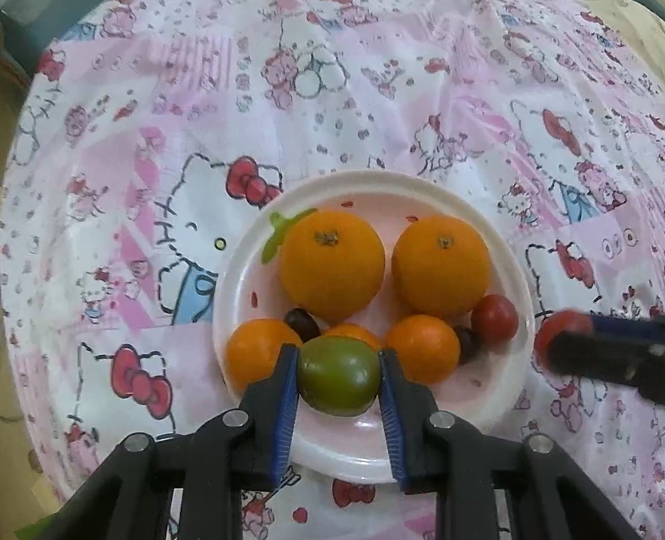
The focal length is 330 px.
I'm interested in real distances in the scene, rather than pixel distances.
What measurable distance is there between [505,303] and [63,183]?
35.6 centimetres

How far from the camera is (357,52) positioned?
307 mm

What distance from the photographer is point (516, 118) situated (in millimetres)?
263

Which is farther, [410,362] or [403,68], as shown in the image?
[403,68]

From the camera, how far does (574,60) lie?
1.070 ft

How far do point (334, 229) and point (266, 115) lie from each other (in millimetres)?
151

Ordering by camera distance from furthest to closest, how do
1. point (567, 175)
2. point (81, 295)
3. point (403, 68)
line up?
1. point (403, 68)
2. point (567, 175)
3. point (81, 295)

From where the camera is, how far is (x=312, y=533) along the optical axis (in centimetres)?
15.1

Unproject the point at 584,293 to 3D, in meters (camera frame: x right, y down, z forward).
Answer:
(0.195, 0.018, 0.203)

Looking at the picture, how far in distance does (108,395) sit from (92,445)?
37mm

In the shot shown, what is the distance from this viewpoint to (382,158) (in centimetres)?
24.5

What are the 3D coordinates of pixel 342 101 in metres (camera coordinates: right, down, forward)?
(0.008, -0.140, 0.251)

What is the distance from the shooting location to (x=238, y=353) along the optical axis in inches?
6.08

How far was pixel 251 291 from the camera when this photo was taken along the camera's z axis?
19.8cm

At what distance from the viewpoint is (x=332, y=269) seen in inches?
6.73

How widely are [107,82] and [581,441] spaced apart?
1.752 ft

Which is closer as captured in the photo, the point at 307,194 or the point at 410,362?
the point at 410,362
